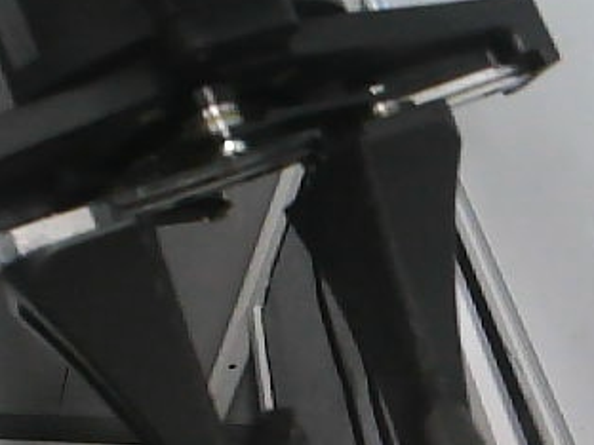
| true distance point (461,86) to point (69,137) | 0.08 meters |
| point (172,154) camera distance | 0.17 meters |
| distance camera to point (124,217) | 0.15 meters |
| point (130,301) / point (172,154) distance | 0.03 meters |
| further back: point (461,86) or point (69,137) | point (461,86) |
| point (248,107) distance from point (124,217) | 0.03 meters |
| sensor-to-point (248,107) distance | 0.17 meters |
